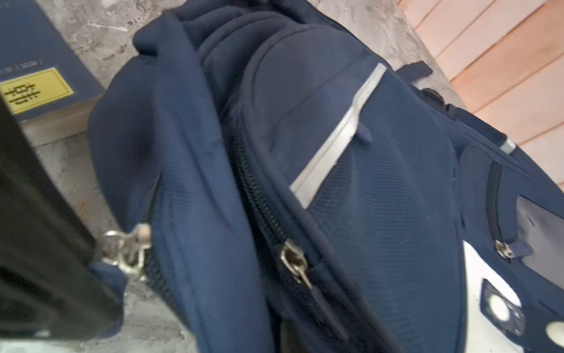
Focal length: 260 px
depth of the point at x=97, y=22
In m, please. roughly 0.213m
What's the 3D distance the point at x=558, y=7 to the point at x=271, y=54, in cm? roughly 45.6cm
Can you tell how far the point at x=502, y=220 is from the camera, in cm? roughly 25.5cm
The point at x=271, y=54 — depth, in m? roughly 0.120m
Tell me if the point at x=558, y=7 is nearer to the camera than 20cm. no
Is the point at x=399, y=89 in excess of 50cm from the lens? no
